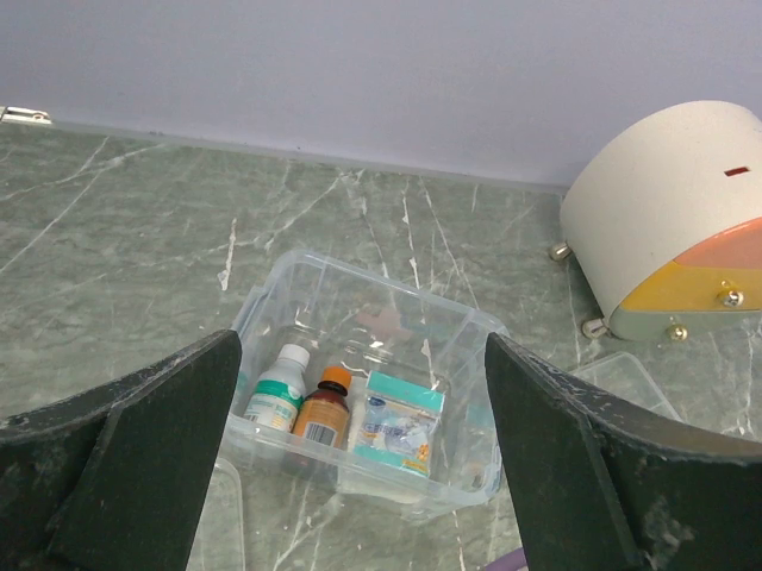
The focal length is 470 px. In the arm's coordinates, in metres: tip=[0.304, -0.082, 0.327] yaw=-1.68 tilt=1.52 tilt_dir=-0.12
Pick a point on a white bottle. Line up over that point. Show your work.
White bottle: pixel (276, 401)
Spot straight below the gripper: (288, 526)
Gap right in the image ~ -0.026 m
Gap up in the image ~ 0.089 m
Image right, in the arm's axes = (cos(yaw), sin(yaw)) = (cos(-1.68), sin(-1.68)) = (-0.109, -0.994)
Image up, in the arm's axes = (-sin(yaw), cos(yaw)) = (0.994, -0.109)
Move = gap right * image right + gap up * image up = -0.026 * (-0.109, -0.994) + 0.089 * (0.994, -0.109) = (0.091, 0.016) m
New position = tip + move = (0.304, -0.082) + (0.091, 0.016) = (0.395, -0.066) m
Distance to move = sqrt(0.091**2 + 0.016**2) = 0.092 m
Lined up before the move (within 0.02 m)? 0.092 >= 0.02, so no
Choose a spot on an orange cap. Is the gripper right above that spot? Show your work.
Orange cap: pixel (335, 374)
Spot straight below the gripper: (288, 526)
Gap right in the image ~ 0.025 m
Gap up in the image ~ 0.127 m
Image right, in the arm's axes = (cos(yaw), sin(yaw)) = (cos(-1.68), sin(-1.68)) = (-0.109, -0.994)
Image up, in the arm's axes = (-sin(yaw), cos(yaw)) = (0.994, -0.109)
Move = gap right * image right + gap up * image up = 0.025 * (-0.109, -0.994) + 0.127 * (0.994, -0.109) = (0.124, -0.039) m
New position = tip + move = (0.304, -0.082) + (0.124, -0.039) = (0.428, -0.121) m
Distance to move = sqrt(0.124**2 + (-0.039)**2) = 0.130 m
Lined up (within 0.02 m)? 0.130 >= 0.02, so no
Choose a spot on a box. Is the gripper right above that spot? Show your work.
Box: pixel (363, 321)
Spot straight below the gripper: (288, 526)
Gap right in the image ~ 0.046 m
Gap up in the image ~ 0.176 m
Image right, in the arm's axes = (cos(yaw), sin(yaw)) = (cos(-1.68), sin(-1.68)) = (-0.109, -0.994)
Image up, in the arm's axes = (-sin(yaw), cos(yaw)) = (0.994, -0.109)
Move = gap right * image right + gap up * image up = 0.046 * (-0.109, -0.994) + 0.176 * (0.994, -0.109) = (0.170, -0.065) m
New position = tip + move = (0.304, -0.082) + (0.170, -0.065) = (0.474, -0.147) m
Distance to move = sqrt(0.170**2 + (-0.065)**2) = 0.182 m
Lined up (within 0.02 m)? 0.182 >= 0.02, so no
